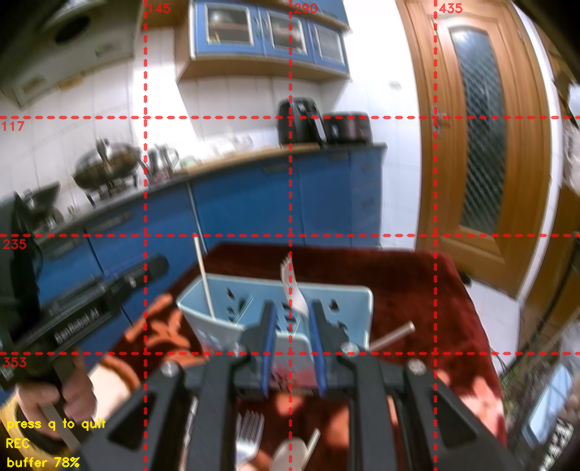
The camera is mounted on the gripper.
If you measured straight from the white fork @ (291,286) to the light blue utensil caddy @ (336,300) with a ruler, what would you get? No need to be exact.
~5 centimeters

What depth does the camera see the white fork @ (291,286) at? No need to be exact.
~20 centimeters

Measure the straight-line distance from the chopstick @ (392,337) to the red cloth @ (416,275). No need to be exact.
~27 centimeters

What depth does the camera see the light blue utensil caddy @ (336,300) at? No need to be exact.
~21 centimeters

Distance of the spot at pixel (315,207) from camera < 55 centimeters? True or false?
False

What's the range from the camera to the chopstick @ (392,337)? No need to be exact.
~14 centimeters

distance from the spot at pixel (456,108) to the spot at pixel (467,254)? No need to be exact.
~89 centimeters

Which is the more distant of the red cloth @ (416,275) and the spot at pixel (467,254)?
The spot at pixel (467,254)

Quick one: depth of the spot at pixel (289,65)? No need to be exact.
~94 centimeters

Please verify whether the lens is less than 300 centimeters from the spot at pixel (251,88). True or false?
True

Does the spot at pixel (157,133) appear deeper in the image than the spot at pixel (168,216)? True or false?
True

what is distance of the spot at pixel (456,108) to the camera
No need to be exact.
~79 centimeters

